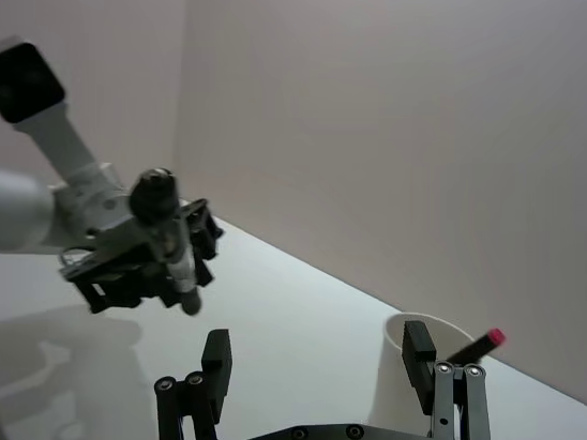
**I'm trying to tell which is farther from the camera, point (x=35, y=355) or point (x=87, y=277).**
point (x=35, y=355)

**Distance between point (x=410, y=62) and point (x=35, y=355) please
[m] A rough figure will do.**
0.58

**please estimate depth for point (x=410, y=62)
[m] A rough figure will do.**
0.59

